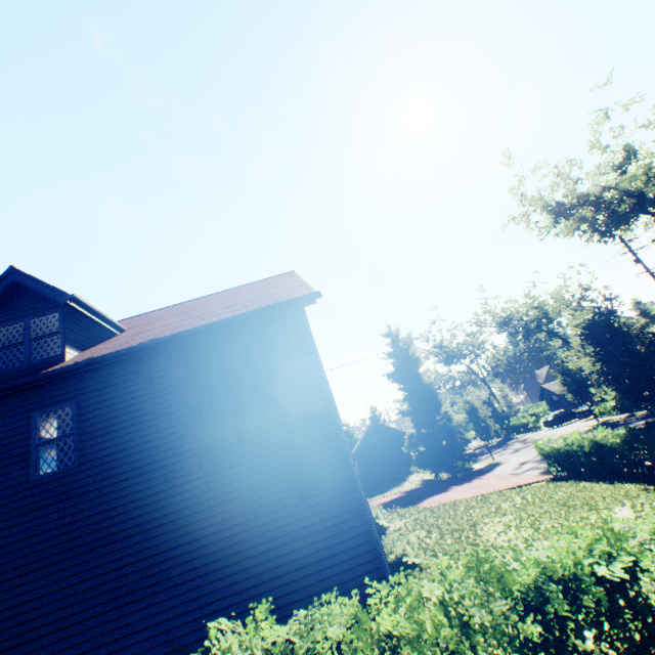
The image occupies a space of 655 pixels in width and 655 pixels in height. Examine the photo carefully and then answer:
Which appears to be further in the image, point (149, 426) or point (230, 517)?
point (149, 426)

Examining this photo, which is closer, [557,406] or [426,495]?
[426,495]

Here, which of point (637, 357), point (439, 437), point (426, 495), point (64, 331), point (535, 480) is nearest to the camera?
point (64, 331)

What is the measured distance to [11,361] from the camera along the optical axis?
959cm

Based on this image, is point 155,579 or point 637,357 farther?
point 637,357

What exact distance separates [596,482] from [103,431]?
17665 millimetres

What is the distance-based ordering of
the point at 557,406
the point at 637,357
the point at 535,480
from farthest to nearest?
1. the point at 557,406
2. the point at 535,480
3. the point at 637,357

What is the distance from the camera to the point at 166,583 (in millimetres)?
6680

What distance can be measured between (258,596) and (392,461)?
29154 mm

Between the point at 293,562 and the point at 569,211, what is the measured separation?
3336 centimetres

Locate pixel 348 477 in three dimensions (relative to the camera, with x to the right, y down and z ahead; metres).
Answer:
(0.47, 3.39, 7.40)

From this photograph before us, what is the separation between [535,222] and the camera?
31.4m

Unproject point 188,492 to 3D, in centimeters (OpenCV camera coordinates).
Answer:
(-311, 370, 734)

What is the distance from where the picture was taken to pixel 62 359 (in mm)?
8852

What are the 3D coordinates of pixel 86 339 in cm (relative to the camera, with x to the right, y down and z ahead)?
(-732, 36, 995)

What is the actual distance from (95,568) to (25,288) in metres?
8.03

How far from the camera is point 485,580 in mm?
3629

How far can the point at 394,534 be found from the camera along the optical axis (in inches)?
355

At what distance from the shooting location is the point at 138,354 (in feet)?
27.9

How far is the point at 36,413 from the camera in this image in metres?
8.03

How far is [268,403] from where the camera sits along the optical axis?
8086 mm

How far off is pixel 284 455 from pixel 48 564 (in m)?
5.26

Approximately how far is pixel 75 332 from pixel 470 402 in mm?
32013
